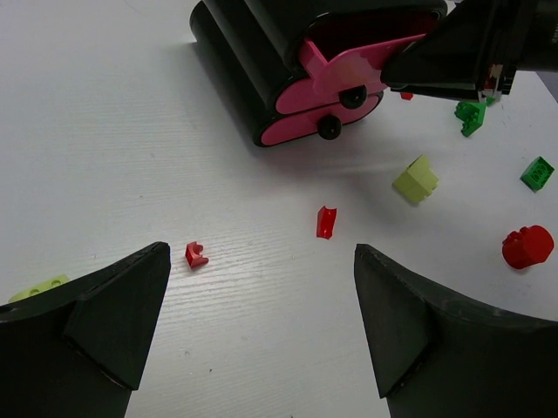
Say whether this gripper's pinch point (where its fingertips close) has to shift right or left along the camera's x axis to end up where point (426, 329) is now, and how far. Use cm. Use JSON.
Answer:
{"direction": "right", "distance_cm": 4.1}

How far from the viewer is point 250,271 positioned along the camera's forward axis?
0.35 metres

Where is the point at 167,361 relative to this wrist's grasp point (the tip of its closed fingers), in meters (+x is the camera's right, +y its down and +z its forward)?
(-0.086, 0.114, 0.148)

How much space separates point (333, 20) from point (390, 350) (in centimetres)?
26.1

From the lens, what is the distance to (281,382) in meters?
0.32

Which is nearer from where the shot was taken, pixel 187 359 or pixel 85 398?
pixel 85 398

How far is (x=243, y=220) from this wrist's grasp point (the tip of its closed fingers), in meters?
0.23

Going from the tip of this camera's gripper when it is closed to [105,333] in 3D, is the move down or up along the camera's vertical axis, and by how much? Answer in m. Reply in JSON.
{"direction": "down", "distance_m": 0.017}

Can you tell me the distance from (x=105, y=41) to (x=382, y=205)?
15.95 inches

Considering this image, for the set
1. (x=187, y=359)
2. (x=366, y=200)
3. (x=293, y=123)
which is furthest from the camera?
(x=366, y=200)

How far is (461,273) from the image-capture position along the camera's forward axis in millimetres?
428

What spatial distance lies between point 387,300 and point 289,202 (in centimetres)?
29.9

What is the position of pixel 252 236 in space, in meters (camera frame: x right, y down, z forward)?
(-0.022, 0.026, 0.369)

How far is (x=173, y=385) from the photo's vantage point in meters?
0.29

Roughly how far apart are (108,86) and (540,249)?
577 millimetres

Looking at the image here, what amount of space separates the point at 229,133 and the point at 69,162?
177mm

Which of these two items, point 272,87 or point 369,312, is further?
point 272,87

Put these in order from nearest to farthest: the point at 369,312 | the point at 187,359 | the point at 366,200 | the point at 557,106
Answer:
the point at 369,312
the point at 187,359
the point at 366,200
the point at 557,106

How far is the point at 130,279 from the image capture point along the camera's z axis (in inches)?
4.35

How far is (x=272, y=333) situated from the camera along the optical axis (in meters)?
0.33

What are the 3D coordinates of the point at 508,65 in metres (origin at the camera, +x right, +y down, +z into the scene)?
(0.170, -0.106, 0.244)

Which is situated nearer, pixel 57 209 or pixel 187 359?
pixel 187 359

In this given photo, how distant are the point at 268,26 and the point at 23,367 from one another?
0.995 ft

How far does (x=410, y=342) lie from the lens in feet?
0.29

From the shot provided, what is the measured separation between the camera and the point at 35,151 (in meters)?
0.34

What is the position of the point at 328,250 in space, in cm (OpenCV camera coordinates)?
(6.3, 4.3, 38.9)

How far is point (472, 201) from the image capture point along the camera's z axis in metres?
0.49
